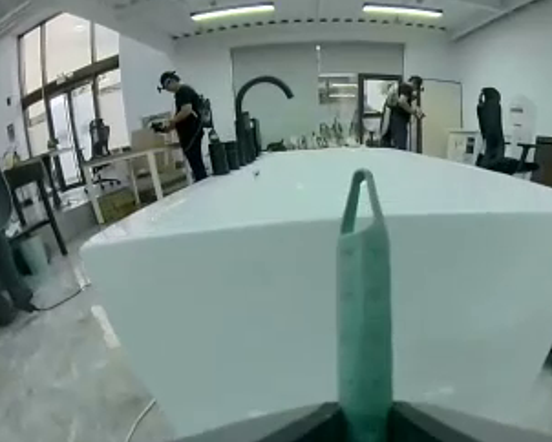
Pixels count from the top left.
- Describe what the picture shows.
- A green gripper finger points toward a large glossy white bathtub-like or counter-like object with a black curved faucet, while two people stand in the background of a bright room with desks and office chairs.
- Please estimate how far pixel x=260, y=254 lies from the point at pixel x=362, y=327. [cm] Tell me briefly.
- Best guess: 19.1 cm.
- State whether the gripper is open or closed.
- The gripper appears to be closed.
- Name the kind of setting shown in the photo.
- An indoor workshop or lab
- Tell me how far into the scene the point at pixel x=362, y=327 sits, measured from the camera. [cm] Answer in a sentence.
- Its depth is about 8.8 cm.
